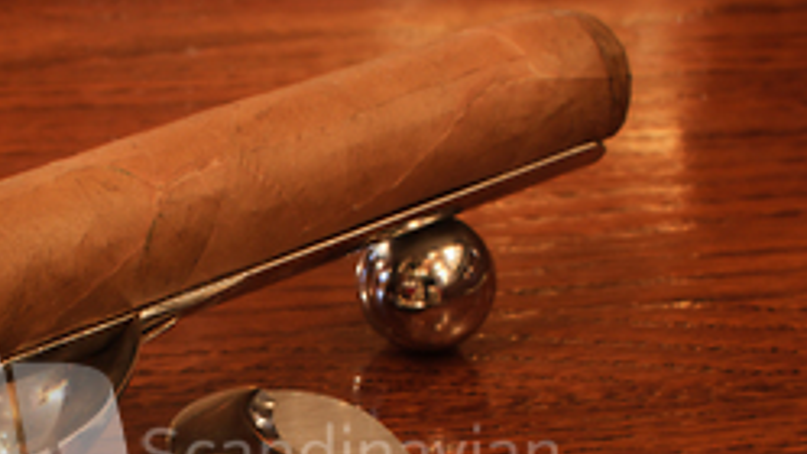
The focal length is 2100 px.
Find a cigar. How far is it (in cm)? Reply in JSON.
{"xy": [137, 218], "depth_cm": 26.3}
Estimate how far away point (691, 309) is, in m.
0.30
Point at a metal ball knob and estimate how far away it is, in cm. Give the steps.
Location: (426, 286)
Endpoints: (364, 306), (491, 264)
Apparent size = √((491 - 364)² + (306 - 264)²) = 134 px
Real size ≈ 1.9 cm
Distance from the camera = focal length × real size / apparent size = 2100 × 1.9 / 134 = 29.8 cm
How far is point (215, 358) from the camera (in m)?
0.30
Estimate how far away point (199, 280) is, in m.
0.27
